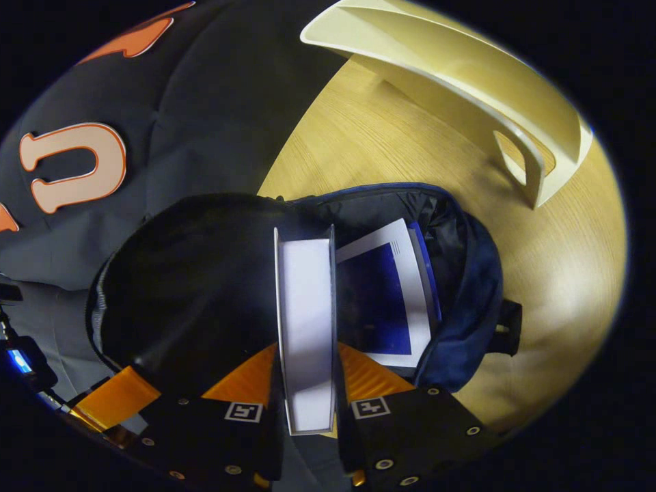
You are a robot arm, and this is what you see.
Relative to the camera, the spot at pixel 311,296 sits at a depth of 135 millimetres.
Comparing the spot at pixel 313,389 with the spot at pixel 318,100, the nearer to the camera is the spot at pixel 313,389.
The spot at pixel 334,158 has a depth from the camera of 349 millimetres.
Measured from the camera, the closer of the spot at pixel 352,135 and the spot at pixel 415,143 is the spot at pixel 415,143.
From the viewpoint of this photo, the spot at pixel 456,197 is 201 millimetres away.
